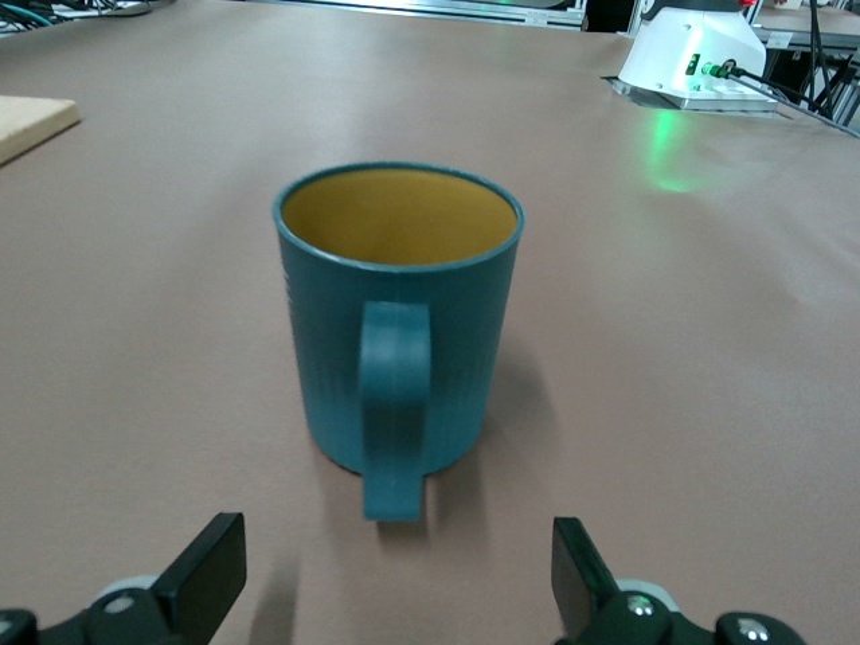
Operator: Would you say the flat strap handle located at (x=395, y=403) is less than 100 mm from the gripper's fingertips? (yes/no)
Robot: Yes.
